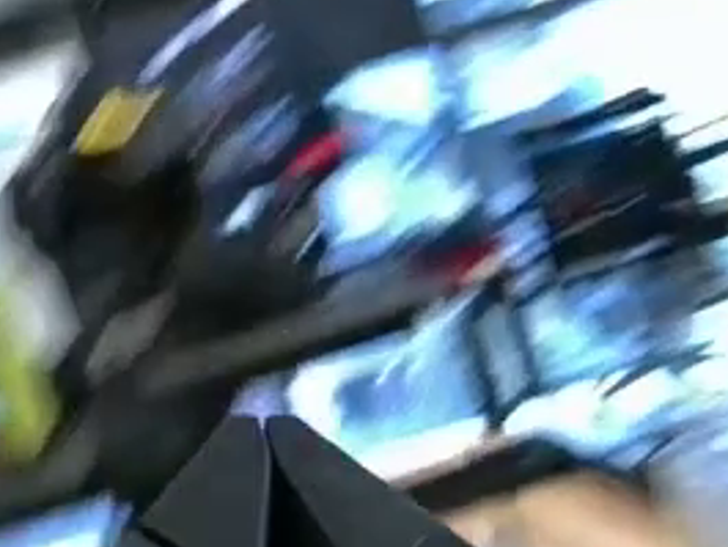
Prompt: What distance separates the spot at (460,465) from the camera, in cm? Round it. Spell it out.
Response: Eighty-eight centimetres

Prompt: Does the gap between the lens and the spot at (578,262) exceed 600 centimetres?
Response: No

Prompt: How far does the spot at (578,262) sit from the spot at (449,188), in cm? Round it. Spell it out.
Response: Forty-five centimetres

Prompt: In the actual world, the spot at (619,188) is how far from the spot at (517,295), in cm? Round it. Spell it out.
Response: Forty-five centimetres

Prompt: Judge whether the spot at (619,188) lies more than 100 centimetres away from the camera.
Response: Yes

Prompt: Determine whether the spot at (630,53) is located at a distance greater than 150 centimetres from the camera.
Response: Yes

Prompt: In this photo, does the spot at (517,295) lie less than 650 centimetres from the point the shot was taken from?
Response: Yes

